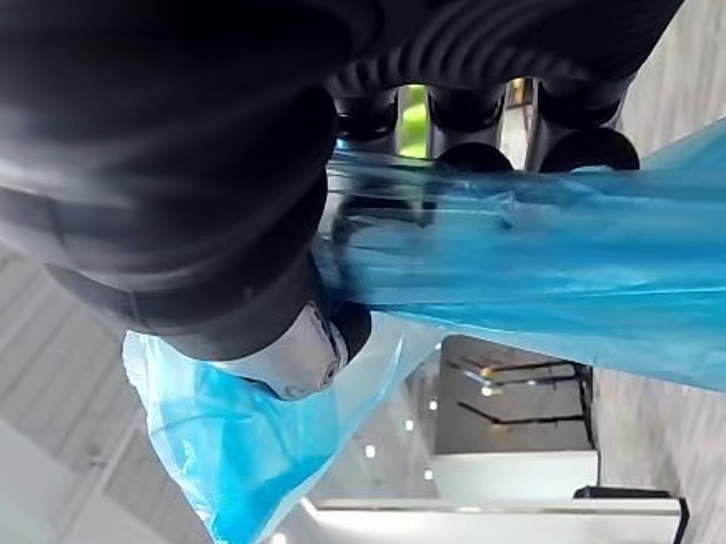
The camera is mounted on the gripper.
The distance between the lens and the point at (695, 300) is 0.094 m.
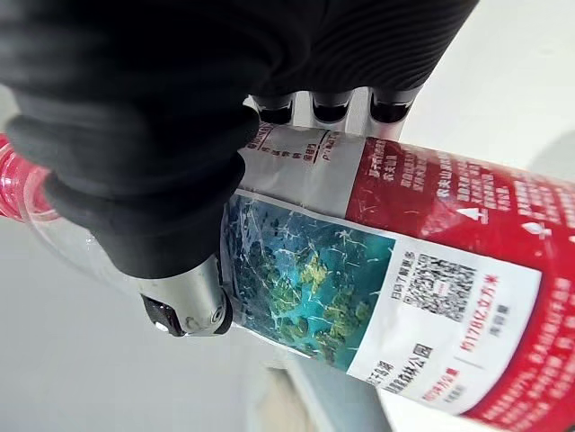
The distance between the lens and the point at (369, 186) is 0.087 m.
